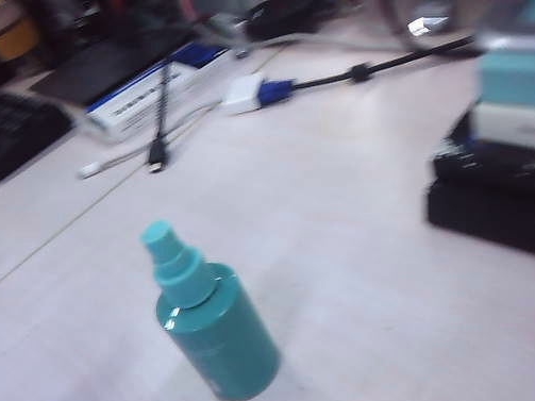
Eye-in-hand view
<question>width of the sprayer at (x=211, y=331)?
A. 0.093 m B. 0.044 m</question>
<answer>B</answer>
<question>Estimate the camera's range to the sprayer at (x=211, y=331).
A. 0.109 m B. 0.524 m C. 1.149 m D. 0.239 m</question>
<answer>D</answer>
